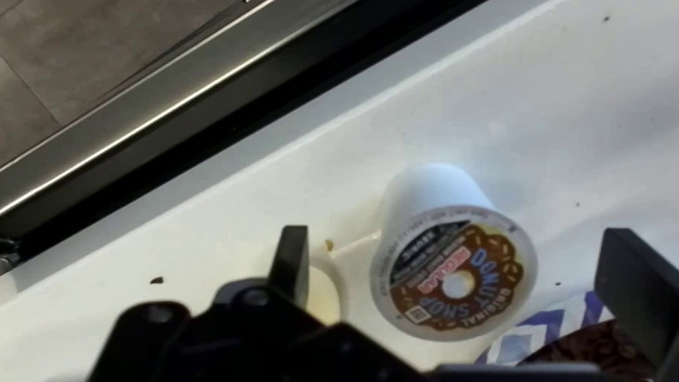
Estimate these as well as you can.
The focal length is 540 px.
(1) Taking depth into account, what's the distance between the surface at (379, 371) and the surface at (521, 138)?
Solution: 12.8 cm
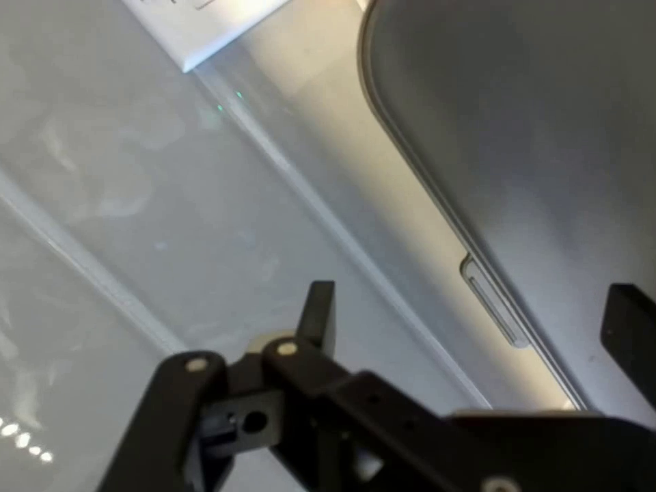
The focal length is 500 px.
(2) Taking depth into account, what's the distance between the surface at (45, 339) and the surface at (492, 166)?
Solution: 20.8 cm
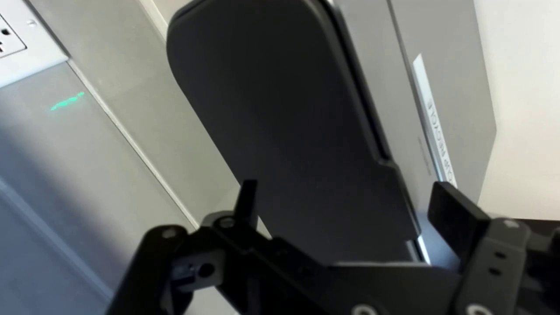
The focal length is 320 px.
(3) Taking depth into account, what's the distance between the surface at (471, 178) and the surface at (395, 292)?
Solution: 19.7 cm
